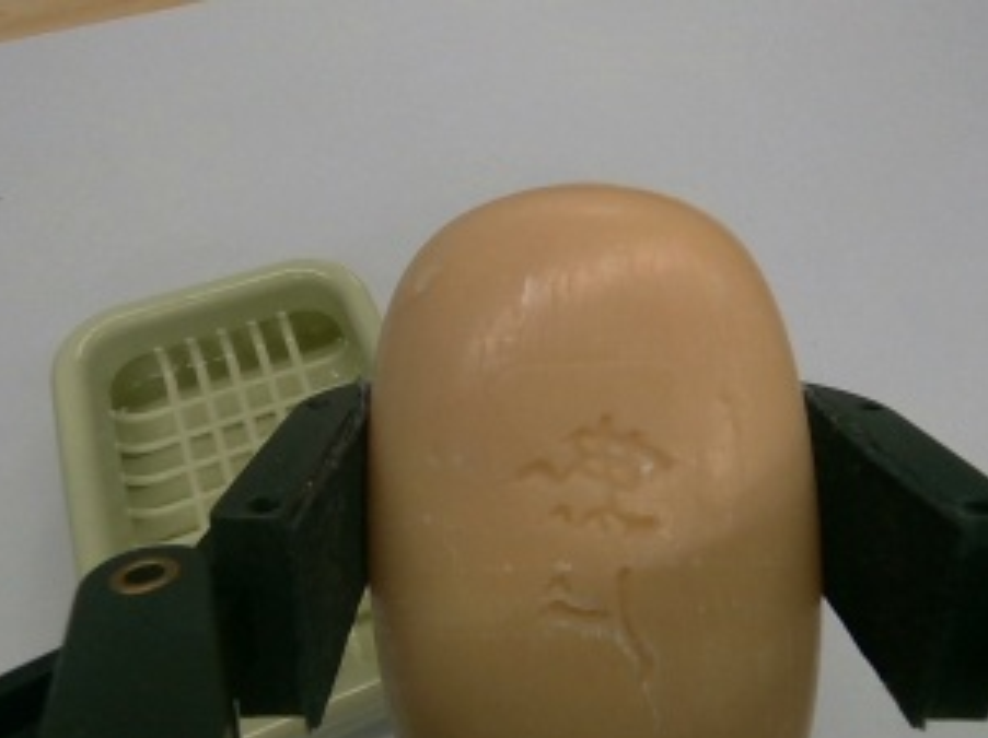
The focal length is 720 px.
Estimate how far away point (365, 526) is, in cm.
8.7
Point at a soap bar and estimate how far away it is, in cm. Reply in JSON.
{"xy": [592, 503], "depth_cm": 7.5}
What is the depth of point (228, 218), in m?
0.25
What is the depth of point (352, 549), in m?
0.08
